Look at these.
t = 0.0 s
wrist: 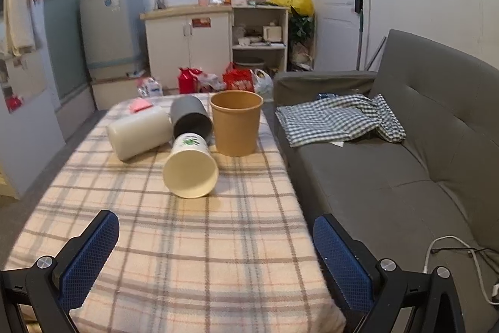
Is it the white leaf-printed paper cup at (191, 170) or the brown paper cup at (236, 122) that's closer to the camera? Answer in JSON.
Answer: {"estimate": "white leaf-printed paper cup"}
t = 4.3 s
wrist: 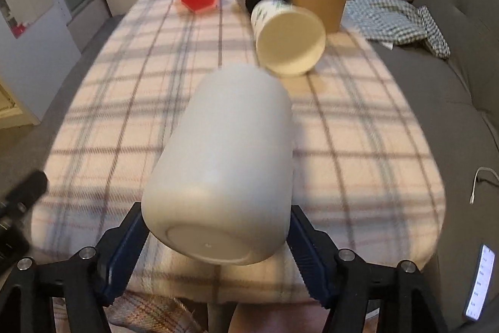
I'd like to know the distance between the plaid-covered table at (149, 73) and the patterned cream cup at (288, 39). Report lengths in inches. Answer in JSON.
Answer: {"estimate_in": 6.2}
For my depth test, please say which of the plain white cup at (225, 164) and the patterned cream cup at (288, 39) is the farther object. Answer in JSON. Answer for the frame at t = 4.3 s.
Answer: {"estimate": "patterned cream cup"}
